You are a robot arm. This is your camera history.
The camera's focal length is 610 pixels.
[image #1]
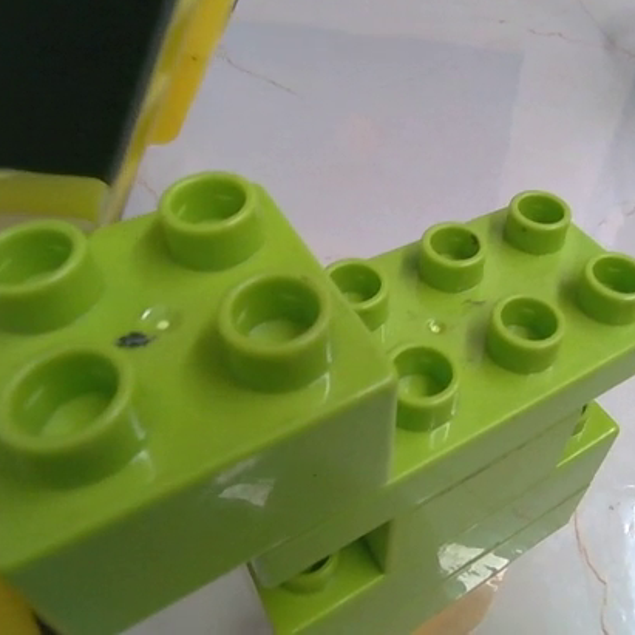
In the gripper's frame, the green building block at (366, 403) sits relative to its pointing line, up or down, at 3.3 cm up.
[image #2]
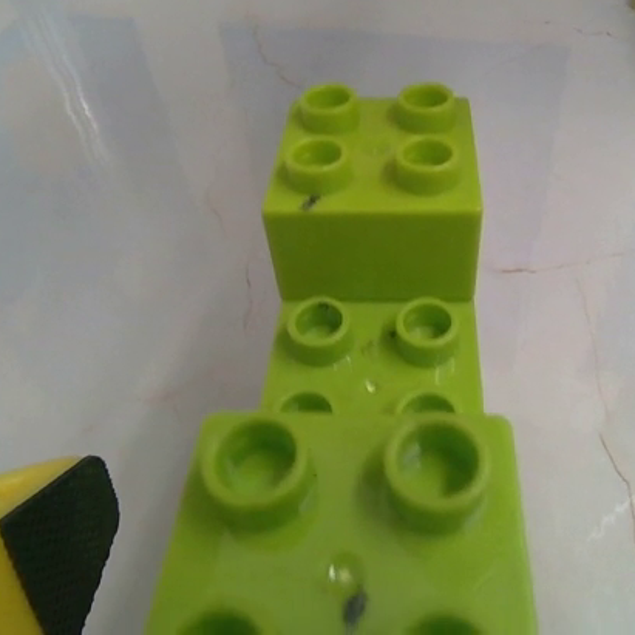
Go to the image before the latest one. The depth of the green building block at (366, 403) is 6.0 cm.
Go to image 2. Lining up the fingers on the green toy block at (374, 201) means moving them 0.5 cm left and 3.8 cm up.
